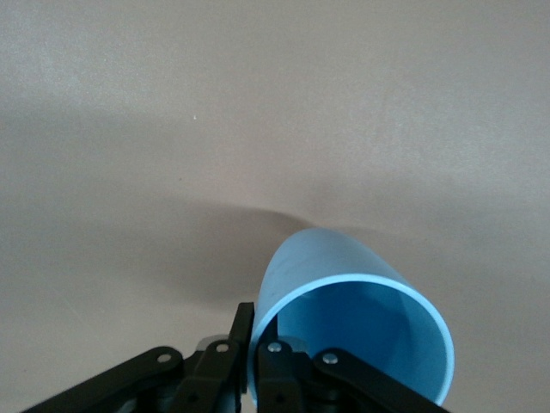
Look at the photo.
- distance camera pixel [233, 48]
I need it in m. Roughly is fine.
= 0.21
- I'm checking: pixel [51, 200] further than 0.3 metres from the camera?
= nope
- Locate the blue cup with one point.
= [361, 330]
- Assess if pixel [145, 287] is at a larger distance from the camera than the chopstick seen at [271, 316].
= not in frame
